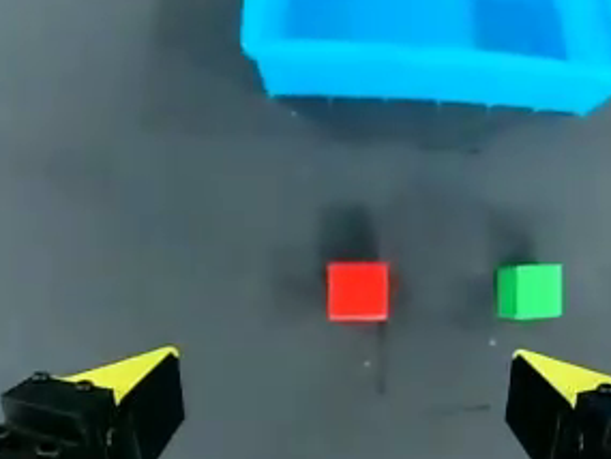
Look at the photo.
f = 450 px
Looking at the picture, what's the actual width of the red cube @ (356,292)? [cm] 3.2
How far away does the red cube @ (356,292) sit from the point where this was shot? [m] 0.231
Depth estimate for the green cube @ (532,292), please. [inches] 9.2
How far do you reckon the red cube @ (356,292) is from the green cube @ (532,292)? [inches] 3.9
